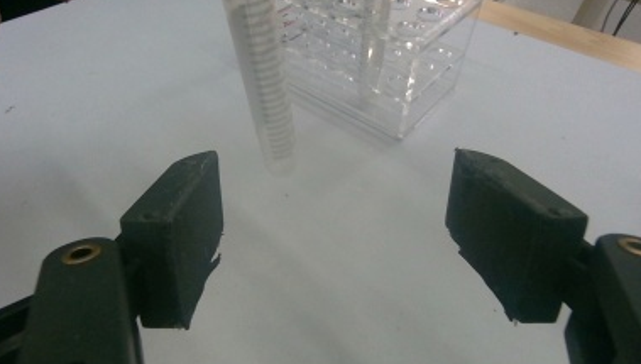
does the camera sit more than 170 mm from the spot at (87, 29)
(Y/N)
Y
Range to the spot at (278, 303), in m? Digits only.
0.182
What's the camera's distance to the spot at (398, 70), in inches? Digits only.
8.9
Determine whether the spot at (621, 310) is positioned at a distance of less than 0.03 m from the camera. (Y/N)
N
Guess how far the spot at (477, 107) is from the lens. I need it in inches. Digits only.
11.1
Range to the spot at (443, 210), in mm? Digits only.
220
